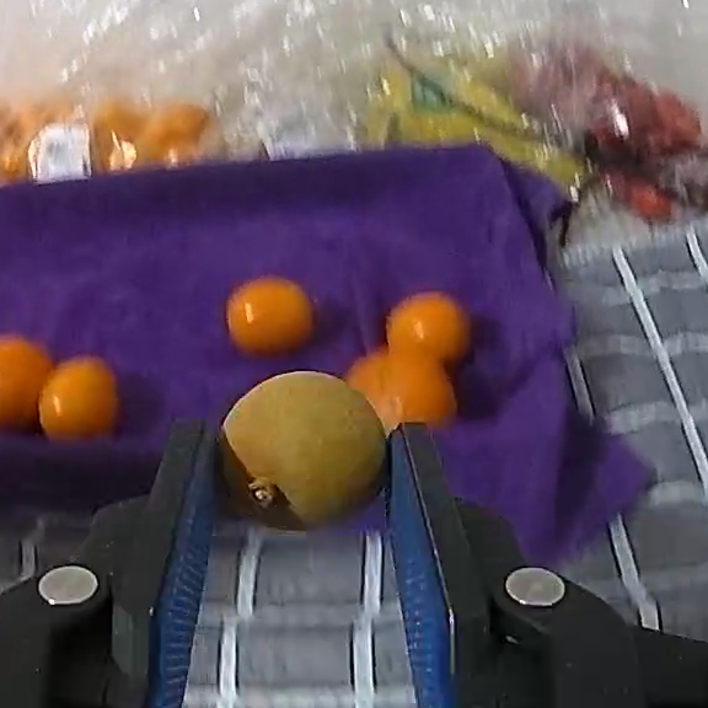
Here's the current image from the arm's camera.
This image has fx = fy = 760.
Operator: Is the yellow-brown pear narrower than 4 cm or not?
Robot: Yes.
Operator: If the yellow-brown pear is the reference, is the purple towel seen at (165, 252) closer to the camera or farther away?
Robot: farther
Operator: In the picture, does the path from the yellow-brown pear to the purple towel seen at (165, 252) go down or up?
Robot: up
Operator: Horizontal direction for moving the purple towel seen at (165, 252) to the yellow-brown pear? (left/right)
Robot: right
